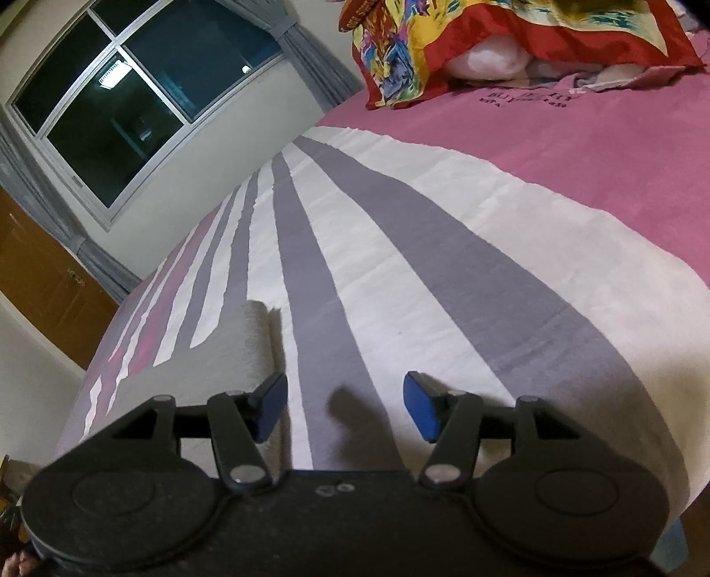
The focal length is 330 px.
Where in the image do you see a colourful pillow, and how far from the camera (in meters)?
(444, 49), 0.359 meters

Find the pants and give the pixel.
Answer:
(249, 351)

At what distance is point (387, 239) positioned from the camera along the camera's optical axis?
0.253 m

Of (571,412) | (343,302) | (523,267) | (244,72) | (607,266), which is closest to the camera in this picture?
(571,412)

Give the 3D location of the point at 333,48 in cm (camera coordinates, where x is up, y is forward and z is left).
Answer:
(156.1, 159.2, 9.0)

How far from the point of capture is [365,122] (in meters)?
0.614

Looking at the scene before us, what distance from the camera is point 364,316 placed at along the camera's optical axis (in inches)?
8.11

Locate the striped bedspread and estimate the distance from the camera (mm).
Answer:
[400, 231], 249 mm

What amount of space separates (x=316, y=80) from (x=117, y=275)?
1746 millimetres

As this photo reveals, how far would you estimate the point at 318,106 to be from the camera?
1765mm

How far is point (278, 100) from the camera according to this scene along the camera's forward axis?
66.62 inches

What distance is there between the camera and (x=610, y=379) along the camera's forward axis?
0.094 meters

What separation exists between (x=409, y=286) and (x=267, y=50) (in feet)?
6.951

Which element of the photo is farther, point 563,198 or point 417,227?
point 417,227

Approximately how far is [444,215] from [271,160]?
3.390 ft

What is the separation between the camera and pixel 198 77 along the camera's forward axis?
1.527 m

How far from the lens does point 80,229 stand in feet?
5.254

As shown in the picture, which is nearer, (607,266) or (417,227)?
(607,266)

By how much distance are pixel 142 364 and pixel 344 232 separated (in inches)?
16.03

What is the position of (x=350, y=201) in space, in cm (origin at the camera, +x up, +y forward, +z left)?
(11.0, 35.1, -0.2)
